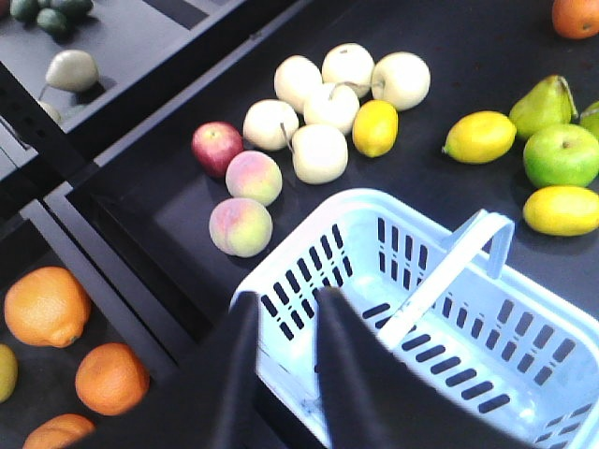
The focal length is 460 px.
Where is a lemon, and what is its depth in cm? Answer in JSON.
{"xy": [483, 135], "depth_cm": 57.0}
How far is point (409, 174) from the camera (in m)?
0.626
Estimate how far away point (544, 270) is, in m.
0.510
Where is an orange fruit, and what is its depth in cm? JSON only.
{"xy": [47, 303], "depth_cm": 54.2}
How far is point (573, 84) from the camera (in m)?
0.653
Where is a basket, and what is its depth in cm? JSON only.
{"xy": [502, 346], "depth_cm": 43.6}
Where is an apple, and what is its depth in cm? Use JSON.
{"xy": [217, 142], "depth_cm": 64.7}
